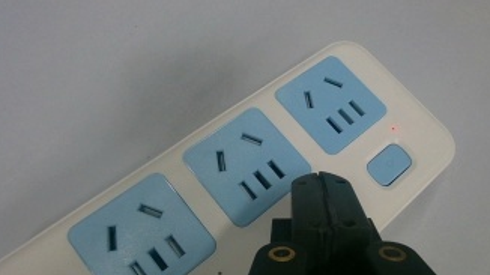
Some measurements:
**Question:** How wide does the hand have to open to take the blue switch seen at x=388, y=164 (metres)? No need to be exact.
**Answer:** 0.01 metres

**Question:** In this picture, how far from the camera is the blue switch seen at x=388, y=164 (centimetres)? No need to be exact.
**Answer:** 12 centimetres

